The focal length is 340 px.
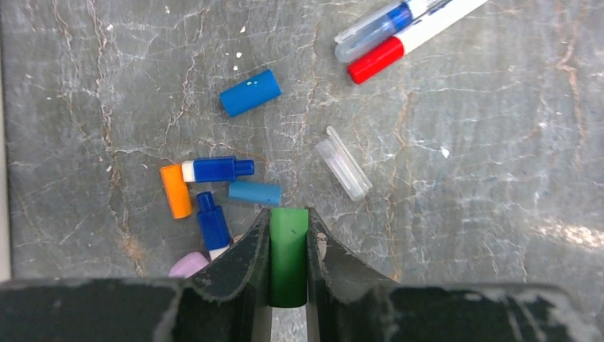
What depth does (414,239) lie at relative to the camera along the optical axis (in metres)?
0.215

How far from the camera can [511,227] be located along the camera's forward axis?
215 mm

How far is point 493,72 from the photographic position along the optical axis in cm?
19.6

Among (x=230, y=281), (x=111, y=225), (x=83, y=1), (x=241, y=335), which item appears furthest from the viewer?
(x=111, y=225)

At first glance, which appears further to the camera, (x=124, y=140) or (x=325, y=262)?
(x=124, y=140)

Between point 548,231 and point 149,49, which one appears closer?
point 149,49

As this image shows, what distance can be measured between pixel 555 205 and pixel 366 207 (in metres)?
0.117

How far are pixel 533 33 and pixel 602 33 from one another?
0.124ft

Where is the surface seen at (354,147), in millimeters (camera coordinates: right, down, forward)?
(30, -14, 203)

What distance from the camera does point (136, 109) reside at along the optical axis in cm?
19.5

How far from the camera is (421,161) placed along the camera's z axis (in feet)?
0.674

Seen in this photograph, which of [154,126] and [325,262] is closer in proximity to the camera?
[325,262]

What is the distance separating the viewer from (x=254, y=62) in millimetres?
192

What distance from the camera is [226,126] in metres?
0.198

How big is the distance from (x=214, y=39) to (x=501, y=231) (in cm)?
20.7

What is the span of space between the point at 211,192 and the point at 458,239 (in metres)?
0.155

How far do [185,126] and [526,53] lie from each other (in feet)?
0.650

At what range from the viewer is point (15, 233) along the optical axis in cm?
20.7

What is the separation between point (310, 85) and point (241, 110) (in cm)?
4.2

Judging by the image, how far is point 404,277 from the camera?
0.220 meters

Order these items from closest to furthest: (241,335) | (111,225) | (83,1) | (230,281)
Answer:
1. (241,335)
2. (230,281)
3. (83,1)
4. (111,225)

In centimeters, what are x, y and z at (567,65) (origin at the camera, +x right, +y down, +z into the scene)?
(15.1, -6.0, 19.7)

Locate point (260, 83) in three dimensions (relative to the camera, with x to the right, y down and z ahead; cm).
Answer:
(-2.2, -4.6, 18.1)
